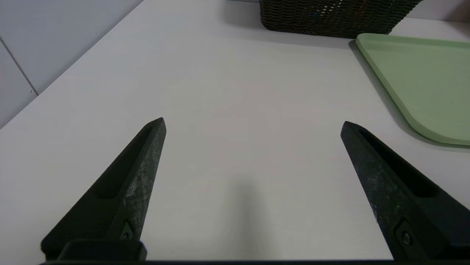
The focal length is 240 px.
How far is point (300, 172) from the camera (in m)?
0.22
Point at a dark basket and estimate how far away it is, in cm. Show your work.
Location: (343, 18)
Edge pixels: (261, 19), (402, 19)
Span in pixels = 402 − 261 = 141 px
True span ≈ 23.8 cm
Depth = focal length × true span ÷ span in pixels = 240 × 23.8 ÷ 141 = 40.5 cm
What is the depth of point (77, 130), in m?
0.24
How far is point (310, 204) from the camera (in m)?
0.19
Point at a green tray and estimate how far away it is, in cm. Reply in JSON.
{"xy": [420, 65], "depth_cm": 37.6}
